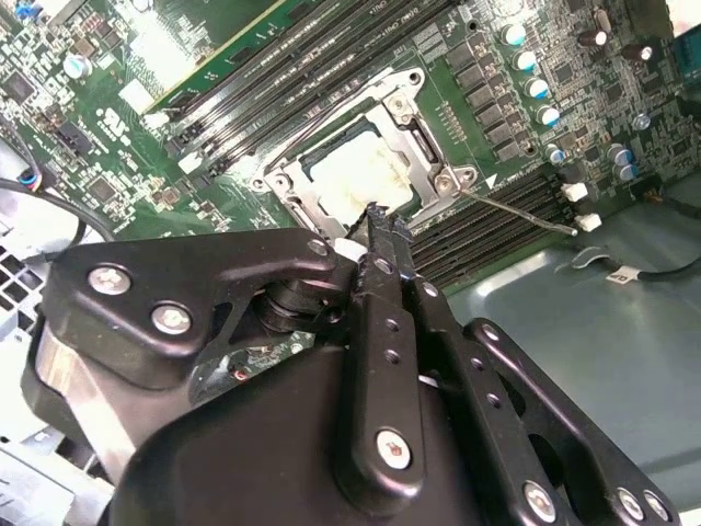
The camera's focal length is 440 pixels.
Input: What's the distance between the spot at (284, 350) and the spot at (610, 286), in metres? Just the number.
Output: 0.191
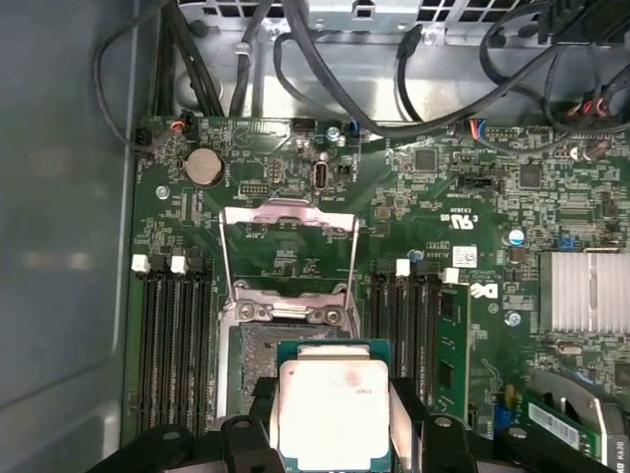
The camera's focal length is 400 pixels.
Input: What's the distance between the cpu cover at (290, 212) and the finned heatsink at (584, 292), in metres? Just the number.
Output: 0.158
